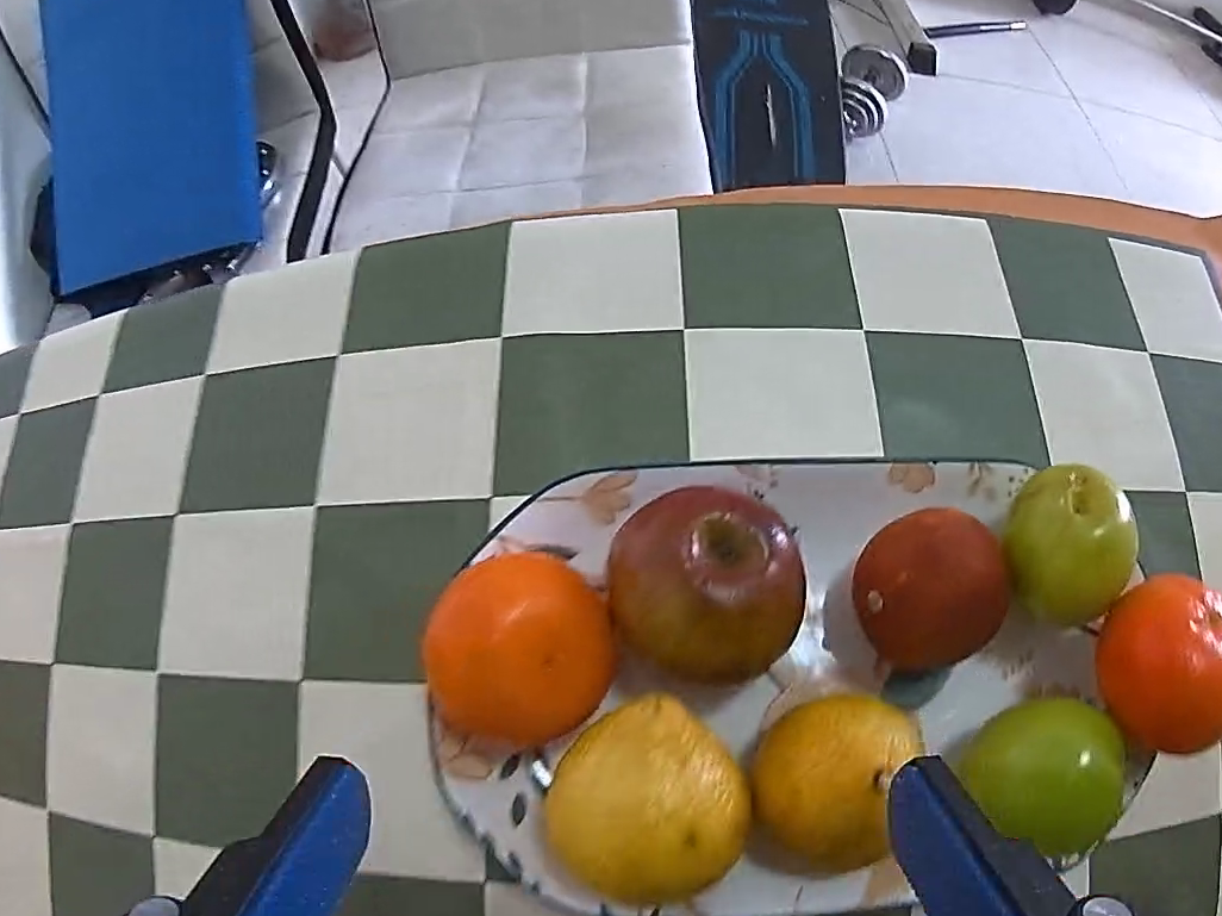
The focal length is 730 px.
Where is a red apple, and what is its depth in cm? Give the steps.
Pixel: (705, 578)
Opposite edges: (706, 486), (706, 684)
Size in the image = 684 - 486 = 198 px
Actual size ≈ 6.0 cm
Depth = focal length × actual size / size in the image = 730 × 6.0 / 198 = 22.1 cm
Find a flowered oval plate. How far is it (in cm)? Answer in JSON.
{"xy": [856, 491], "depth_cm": 25.8}
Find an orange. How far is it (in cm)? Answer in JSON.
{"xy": [1176, 662], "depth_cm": 18.1}
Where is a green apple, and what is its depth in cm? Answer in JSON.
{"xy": [1070, 527], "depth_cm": 20.8}
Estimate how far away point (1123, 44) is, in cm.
132.7
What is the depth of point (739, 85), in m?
1.10
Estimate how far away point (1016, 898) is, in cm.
7.3
